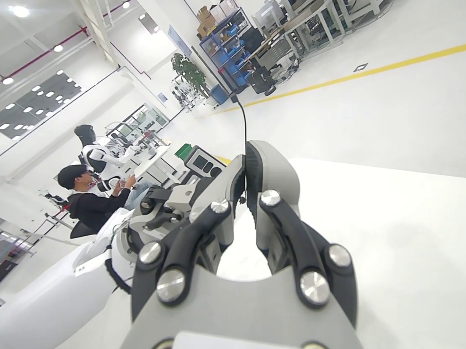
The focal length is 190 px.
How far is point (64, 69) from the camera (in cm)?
505.4
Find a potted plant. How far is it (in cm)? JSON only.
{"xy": [182, 65], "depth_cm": 500.5}
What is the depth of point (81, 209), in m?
1.685
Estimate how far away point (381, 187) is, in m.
0.348
